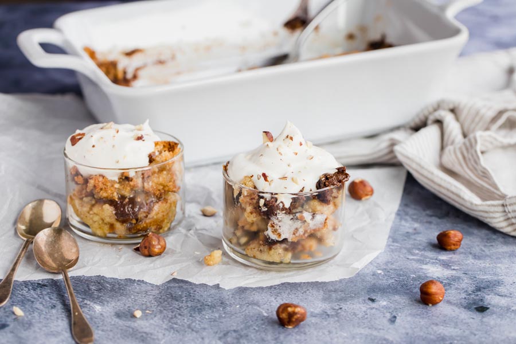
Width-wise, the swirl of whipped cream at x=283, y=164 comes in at 65 mm.
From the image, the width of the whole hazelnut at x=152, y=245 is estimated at 14 mm.
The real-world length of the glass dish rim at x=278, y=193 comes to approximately 68 mm.
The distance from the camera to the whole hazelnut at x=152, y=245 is 567 mm.
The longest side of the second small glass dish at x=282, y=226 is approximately 68 mm.
